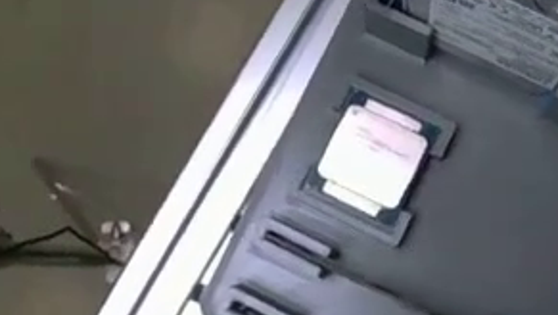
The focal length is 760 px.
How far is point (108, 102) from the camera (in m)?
1.282
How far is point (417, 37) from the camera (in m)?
0.338
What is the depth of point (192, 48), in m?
1.273
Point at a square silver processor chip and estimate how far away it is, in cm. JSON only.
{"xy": [369, 164], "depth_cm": 34.9}
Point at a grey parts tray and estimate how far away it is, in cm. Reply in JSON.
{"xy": [459, 308], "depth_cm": 35.4}
